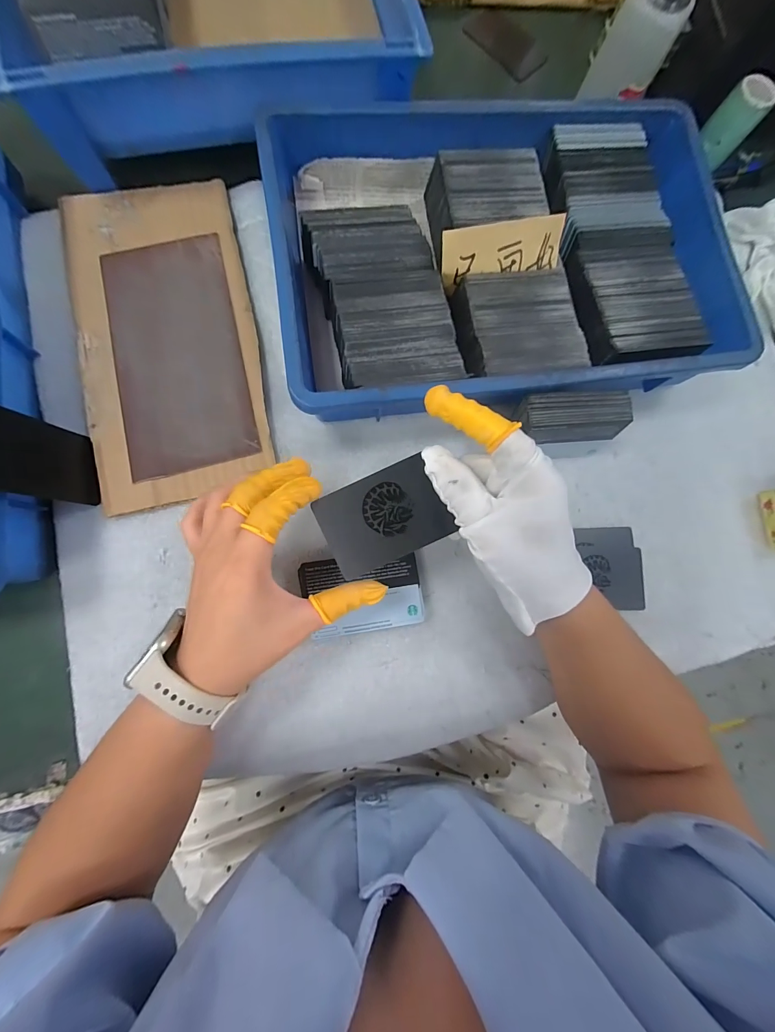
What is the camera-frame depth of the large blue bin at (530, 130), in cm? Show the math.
Edges: (275, 274), (725, 227)
Real span across the view ≈ 37.9 cm
Span in the image = √((725 − 275)² + (274 − 227)²) = 452 px
Focal length ≈ 370 px
Depth = focal length × real span ÷ span in the image = 370 × 37.9 ÷ 452 = 31.0 cm
